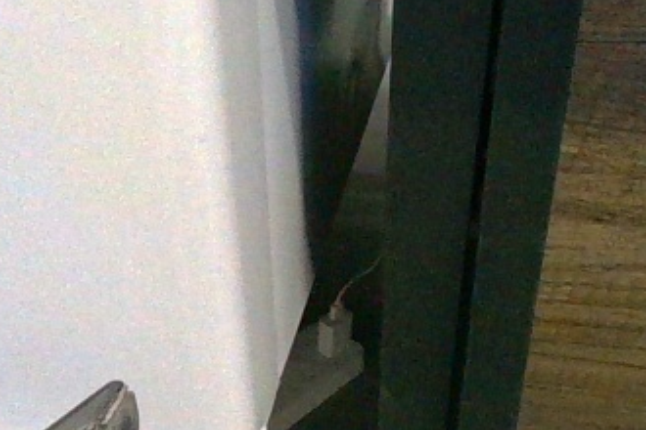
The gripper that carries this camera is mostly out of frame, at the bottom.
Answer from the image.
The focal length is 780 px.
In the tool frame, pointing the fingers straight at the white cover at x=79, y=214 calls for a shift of 11.6 cm to the left and 5.9 cm down.
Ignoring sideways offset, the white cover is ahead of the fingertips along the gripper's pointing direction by 17.3 cm.
